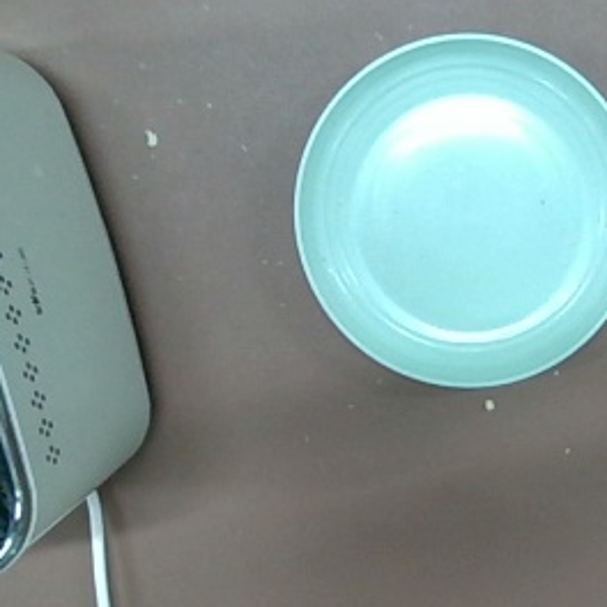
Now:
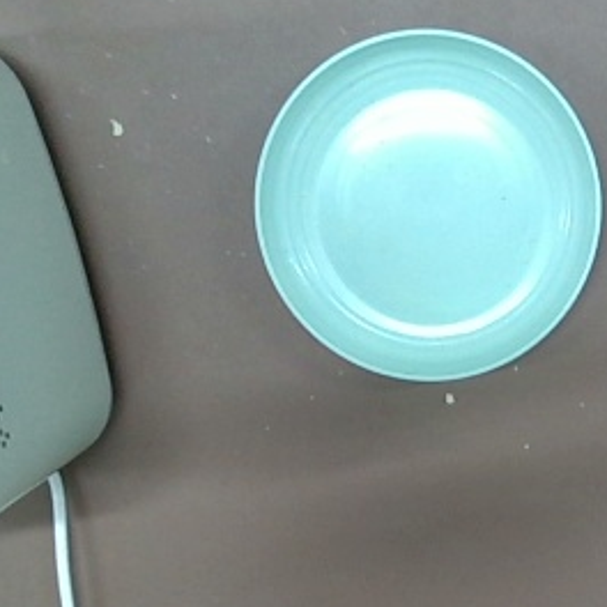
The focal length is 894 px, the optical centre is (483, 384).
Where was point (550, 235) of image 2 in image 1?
[590, 239]
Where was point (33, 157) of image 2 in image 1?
[70, 169]
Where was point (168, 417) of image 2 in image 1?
[206, 428]
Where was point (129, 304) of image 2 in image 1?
[165, 315]
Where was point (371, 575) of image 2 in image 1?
[411, 584]
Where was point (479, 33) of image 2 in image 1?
[516, 36]
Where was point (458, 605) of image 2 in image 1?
out of view
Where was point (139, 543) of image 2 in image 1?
[176, 557]
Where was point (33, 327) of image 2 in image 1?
[77, 341]
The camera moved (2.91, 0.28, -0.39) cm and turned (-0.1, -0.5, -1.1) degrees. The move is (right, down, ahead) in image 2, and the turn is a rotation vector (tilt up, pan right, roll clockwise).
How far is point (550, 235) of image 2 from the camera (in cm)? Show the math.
Same point in image 1: (590, 239)
Lens distortion: small
Corrected for the turn = (590, 239) rotated by (0.1, 0.5, 1.1) degrees = (601, 239)
Shift in x = 601 − 550 = 51 px
Pixels from centre = 601 − 483 = 118 px
Depth = (focal length × move right − pixels from centre × move ahead) ÷ shift = (894 × 2.91 − 118 × (-0.39)) ÷ 51 = (2601.54 − (-46.02)) ÷ 51 = 2647.56 ÷ 51 = 51.9 cm
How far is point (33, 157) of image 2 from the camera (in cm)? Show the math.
Same point in image 1: (70, 169)
Lens distortion: small
Corrected for the turn = (70, 169) rotated by (0.1, 0.5, 1.1) degrees = (83, 160)
Shift in x = 83 − 33 = 50 px
Pixels from centre = 83 − 483 = -400 px
Depth = (focal length × move right − pixels from centre × move ahead) ÷ shift = (894 × 2.91 − (-400) × (-0.39)) ÷ 50 = (2601.54 − 156) ÷ 50 = 2445.54 ÷ 50 = 48.9 cm
